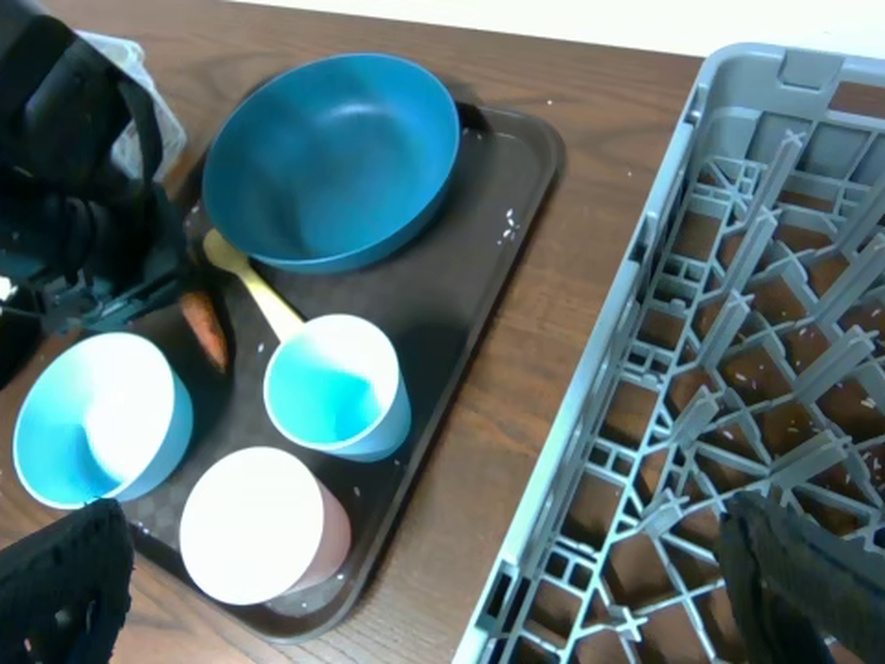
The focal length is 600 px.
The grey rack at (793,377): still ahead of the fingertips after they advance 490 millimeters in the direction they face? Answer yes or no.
No.
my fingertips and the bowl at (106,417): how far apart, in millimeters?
roughly 422 millimeters
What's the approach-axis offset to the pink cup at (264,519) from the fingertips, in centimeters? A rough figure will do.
16 centimeters forward.
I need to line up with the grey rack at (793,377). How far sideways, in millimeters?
Close to 218 millimeters to the right.
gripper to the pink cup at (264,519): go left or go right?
From what I can see, left.
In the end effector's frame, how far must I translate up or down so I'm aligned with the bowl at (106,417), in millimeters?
For the arm to point straight at the bowl at (106,417), its up/down shift in the end effector's frame is 175 millimeters down.
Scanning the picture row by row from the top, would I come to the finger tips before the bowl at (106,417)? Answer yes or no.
No.
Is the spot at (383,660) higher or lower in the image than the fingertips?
The spot at (383,660) is lower in the image.
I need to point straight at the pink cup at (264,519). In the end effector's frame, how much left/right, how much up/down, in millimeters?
To line the gripper up with the pink cup at (264,519) in its own frame, it should move 77 millimeters to the left and 144 millimeters down.
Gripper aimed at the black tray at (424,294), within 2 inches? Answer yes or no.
No.
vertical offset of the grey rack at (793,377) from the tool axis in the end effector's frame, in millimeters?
The up/down move of the end effector in its own frame that lines it up with the grey rack at (793,377) is 96 millimeters down.
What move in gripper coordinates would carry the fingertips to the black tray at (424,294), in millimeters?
It's 6 millimeters to the right, 86 millimeters down and 334 millimeters forward in the gripper's frame.
